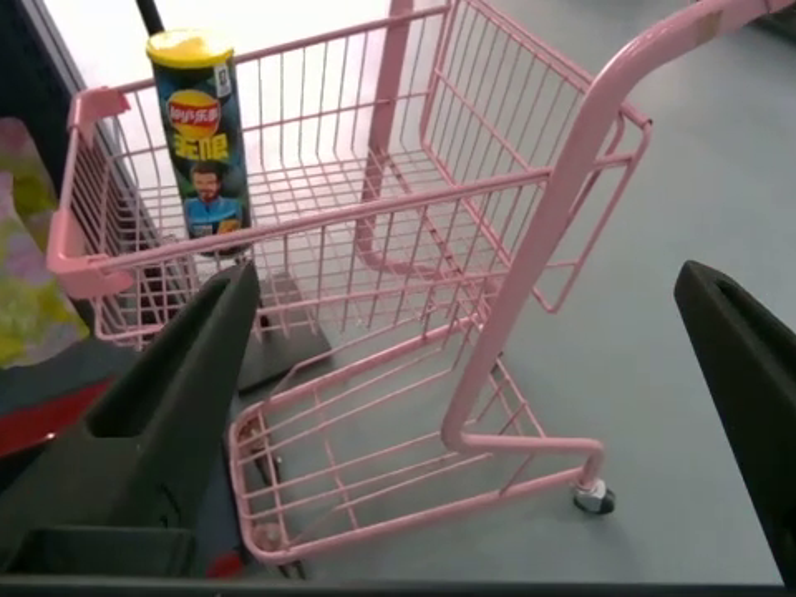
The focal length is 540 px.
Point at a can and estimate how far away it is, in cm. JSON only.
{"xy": [189, 55], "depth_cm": 43.5}
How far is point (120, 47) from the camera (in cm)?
220.5
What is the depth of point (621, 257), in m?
1.44
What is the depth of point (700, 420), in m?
1.13
